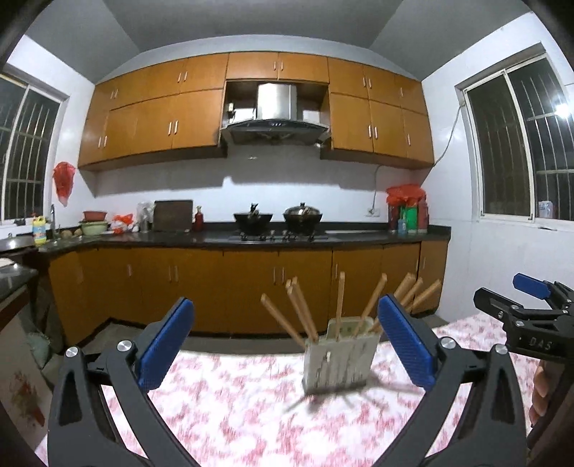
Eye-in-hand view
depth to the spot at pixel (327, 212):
209.7cm
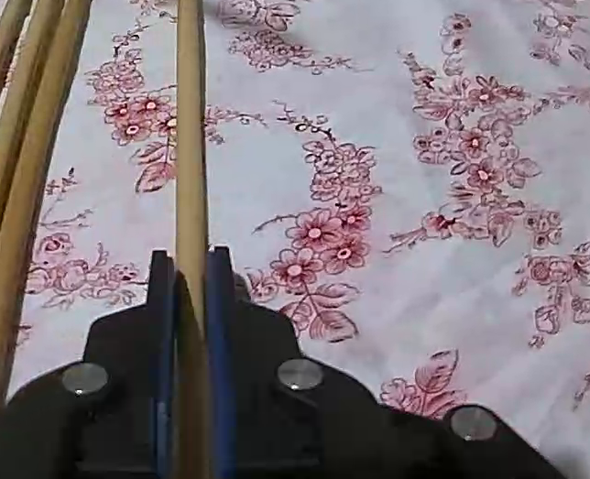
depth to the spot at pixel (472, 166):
16.0cm
